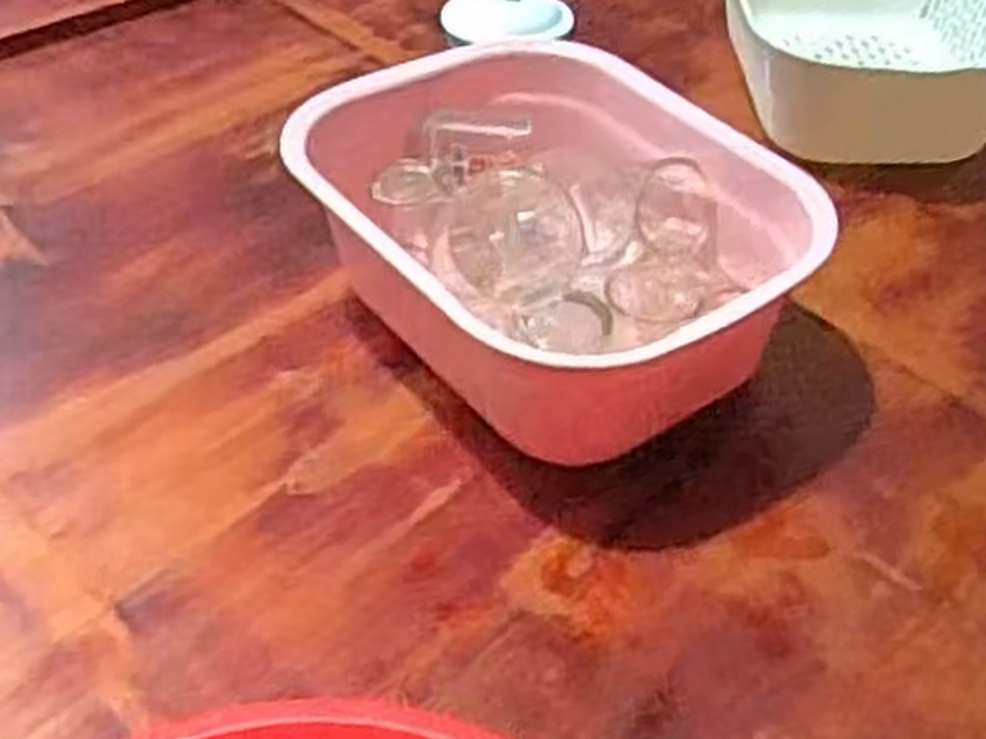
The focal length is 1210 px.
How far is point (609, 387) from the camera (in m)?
0.649
